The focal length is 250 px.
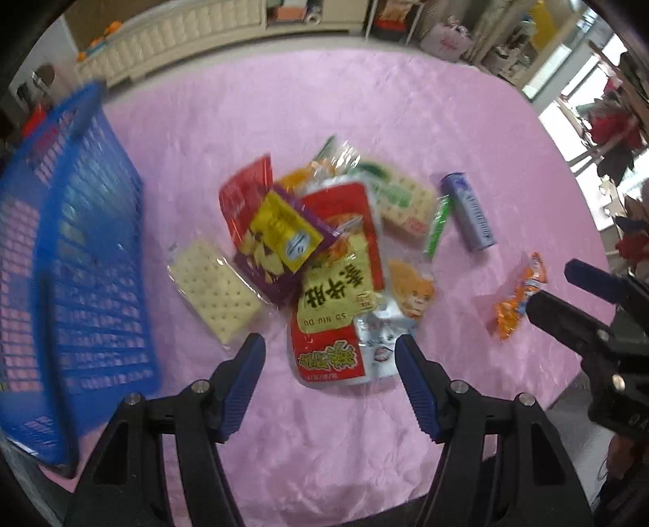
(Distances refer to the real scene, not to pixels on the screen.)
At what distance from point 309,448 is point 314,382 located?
0.047m

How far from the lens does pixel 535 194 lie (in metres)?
0.210

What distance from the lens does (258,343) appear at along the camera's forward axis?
0.330 ft

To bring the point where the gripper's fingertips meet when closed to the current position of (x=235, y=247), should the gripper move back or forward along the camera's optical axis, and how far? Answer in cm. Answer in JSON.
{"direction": "forward", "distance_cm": 2.6}

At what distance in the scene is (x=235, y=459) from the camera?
0.395 feet

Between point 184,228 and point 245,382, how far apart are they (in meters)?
0.126

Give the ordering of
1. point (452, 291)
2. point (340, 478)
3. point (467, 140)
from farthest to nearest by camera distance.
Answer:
point (467, 140), point (452, 291), point (340, 478)

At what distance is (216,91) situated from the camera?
195 millimetres

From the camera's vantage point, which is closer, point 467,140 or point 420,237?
point 420,237

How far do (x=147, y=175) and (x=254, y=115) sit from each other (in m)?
0.111

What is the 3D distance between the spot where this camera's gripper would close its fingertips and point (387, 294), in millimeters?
41

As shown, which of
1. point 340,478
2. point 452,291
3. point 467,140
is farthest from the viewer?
point 467,140

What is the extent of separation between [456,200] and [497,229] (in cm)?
5.1

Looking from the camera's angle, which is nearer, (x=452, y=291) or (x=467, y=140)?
(x=452, y=291)

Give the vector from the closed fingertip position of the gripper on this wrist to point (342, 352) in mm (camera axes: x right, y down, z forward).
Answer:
(8, 11, 5)

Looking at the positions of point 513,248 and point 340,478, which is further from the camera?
point 513,248

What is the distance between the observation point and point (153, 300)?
14.2cm

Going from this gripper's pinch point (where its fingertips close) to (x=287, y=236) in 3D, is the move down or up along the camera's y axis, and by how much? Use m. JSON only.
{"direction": "up", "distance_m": 0.055}

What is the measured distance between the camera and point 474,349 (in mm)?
158

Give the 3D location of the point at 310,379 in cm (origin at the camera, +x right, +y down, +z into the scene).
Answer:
(-1.1, 6.5, 14.0)

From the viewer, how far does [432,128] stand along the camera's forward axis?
209mm

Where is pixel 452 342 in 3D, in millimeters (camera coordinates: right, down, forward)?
(89, 51, 157)

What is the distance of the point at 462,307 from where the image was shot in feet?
0.540

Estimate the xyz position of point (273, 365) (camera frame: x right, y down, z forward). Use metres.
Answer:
(-0.033, 0.057, 0.141)

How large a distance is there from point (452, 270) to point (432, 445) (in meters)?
0.133

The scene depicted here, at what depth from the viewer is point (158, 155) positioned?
16.9 centimetres

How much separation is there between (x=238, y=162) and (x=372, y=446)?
22.9cm
